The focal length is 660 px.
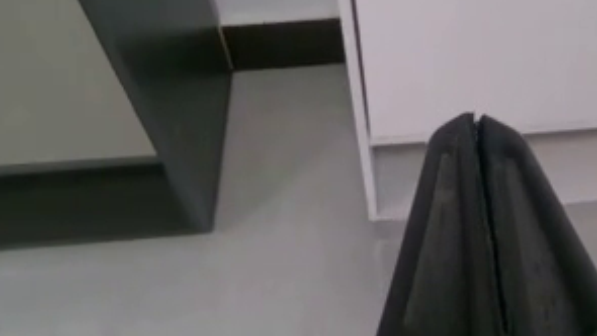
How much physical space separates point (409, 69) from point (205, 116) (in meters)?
0.290

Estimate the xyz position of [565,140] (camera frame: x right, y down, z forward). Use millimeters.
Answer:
(296, -31, 696)

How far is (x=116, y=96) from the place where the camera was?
0.586 meters

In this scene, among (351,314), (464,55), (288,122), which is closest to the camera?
(464,55)

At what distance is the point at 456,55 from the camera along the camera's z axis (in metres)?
0.534

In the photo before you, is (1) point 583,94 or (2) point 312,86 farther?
(2) point 312,86

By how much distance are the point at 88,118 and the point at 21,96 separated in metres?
0.052

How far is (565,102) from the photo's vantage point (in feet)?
1.877

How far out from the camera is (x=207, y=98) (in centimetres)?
77.9

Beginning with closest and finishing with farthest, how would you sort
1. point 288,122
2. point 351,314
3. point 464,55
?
point 464,55 < point 351,314 < point 288,122

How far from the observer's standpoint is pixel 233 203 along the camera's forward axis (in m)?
0.771

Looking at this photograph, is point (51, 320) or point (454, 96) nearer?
point (454, 96)

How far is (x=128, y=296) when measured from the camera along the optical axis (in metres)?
0.720

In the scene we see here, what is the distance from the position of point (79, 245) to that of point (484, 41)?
0.489 meters

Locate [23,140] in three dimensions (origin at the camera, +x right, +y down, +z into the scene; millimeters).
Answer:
(-235, -24, 632)

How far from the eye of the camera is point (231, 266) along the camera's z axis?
721 millimetres

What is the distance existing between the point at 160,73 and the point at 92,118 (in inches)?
2.90

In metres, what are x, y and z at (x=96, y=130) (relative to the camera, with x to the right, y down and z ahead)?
(-0.172, -0.033, 0.620)

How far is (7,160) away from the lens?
0.655 m

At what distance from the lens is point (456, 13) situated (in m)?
0.501

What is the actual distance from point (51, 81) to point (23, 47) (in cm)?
3.7

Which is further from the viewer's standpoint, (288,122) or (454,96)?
(288,122)

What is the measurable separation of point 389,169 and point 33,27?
0.358 meters
